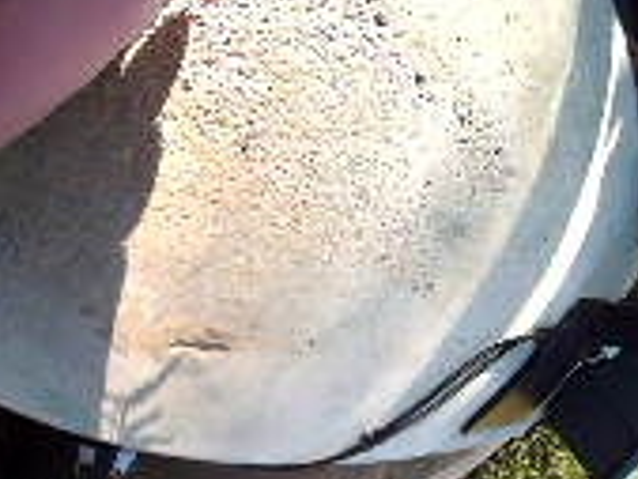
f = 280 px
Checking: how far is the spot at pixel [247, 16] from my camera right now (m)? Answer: Approx. 0.08 metres.
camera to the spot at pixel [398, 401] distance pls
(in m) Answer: Approx. 0.21 metres.
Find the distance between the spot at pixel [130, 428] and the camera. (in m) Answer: Approx. 0.13 metres.
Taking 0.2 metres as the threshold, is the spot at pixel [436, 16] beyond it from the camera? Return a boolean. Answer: False
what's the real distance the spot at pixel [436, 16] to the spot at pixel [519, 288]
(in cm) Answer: Approx. 21 centimetres.
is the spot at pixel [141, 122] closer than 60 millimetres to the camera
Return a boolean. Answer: False
